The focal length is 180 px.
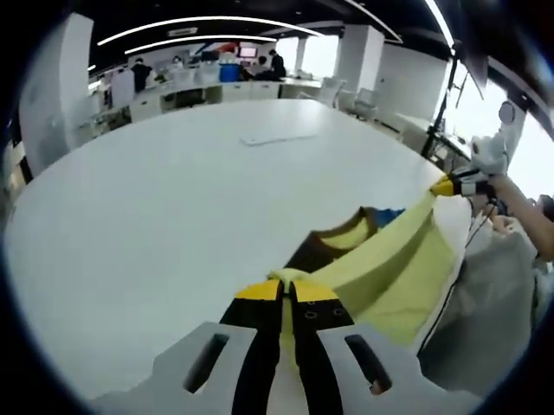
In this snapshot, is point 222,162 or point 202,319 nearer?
point 202,319

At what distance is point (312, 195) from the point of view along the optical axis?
1.128 ft

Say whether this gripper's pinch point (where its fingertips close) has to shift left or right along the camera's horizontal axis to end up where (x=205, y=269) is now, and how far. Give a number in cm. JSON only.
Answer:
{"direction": "left", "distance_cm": 9.8}

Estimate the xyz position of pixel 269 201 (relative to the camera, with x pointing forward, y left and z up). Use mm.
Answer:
(319, 25, 1)

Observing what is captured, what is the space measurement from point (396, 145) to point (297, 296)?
2.746 feet

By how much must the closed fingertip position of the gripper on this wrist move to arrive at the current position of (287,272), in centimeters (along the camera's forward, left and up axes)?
(0.5, -0.5, -0.1)

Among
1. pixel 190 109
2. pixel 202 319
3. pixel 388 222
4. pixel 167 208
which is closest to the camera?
pixel 202 319

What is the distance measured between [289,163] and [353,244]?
24.4 centimetres

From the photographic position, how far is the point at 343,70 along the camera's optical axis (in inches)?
135.57

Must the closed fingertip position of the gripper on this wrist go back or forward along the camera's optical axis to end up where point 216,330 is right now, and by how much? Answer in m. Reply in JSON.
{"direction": "back", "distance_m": 0.069}

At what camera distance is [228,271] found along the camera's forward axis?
212 mm

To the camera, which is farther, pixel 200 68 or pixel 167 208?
pixel 200 68

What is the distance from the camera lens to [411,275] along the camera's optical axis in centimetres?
21.6

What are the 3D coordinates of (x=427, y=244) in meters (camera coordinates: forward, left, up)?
(0.263, -0.270, -0.079)

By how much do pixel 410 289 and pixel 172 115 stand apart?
3.396 ft

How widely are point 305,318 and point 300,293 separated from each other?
0.02m

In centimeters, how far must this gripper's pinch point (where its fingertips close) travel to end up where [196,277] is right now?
13.7

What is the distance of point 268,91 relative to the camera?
2178 mm

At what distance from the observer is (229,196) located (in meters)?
0.32

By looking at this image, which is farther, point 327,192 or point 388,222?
point 327,192

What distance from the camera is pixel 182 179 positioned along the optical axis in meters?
0.34

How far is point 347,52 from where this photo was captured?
3.06 metres

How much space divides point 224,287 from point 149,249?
0.433 feet

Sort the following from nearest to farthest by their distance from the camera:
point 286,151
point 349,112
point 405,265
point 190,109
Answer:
1. point 405,265
2. point 286,151
3. point 190,109
4. point 349,112

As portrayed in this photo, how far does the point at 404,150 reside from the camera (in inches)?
26.18

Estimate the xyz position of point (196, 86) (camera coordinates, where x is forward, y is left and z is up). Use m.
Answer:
(1.689, 1.055, 1.387)

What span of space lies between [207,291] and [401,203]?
417mm
